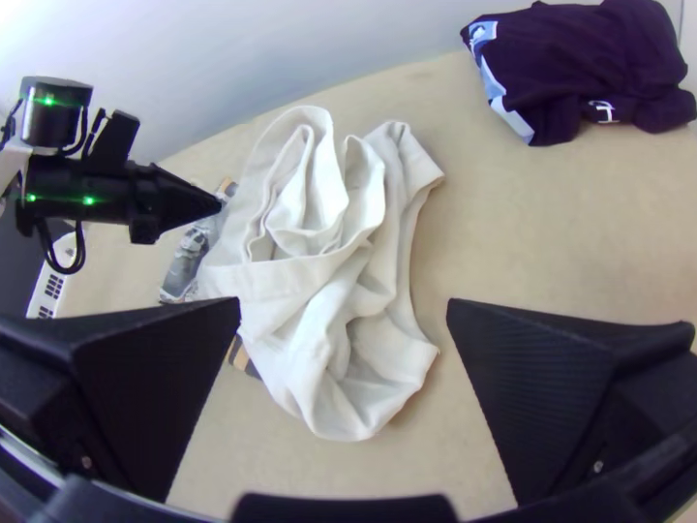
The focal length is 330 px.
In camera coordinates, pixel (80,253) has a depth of 0.248 meters.
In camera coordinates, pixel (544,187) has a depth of 0.256 meters.
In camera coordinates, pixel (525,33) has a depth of 0.242 meters.
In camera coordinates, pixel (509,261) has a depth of 0.247 meters.
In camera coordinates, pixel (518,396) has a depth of 0.068 meters.
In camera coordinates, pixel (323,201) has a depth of 0.265 meters.
